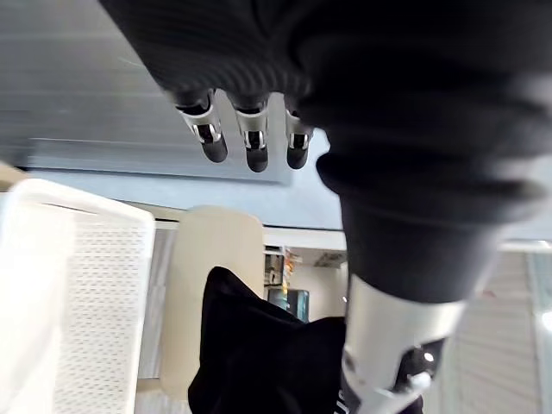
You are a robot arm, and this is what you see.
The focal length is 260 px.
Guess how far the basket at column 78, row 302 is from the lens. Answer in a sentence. From where the picture was taken, the basket at column 78, row 302 is about 419 mm away.
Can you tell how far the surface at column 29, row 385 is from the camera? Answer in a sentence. The z-distance from the camera to the surface at column 29, row 385 is 355 mm.
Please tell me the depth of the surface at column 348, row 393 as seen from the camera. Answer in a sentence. The surface at column 348, row 393 has a depth from the camera of 102 mm.
